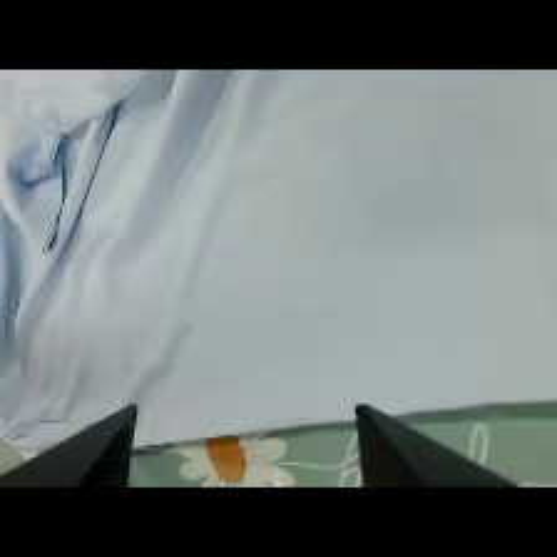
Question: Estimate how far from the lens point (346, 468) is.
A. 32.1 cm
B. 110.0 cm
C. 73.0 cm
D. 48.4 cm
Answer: A. 32.1 cm

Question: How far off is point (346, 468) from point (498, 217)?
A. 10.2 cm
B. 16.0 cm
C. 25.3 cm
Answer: B. 16.0 cm

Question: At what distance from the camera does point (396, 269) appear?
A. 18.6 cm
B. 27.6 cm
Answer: B. 27.6 cm

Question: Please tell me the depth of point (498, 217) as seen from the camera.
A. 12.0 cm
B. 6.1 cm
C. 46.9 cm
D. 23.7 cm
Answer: D. 23.7 cm

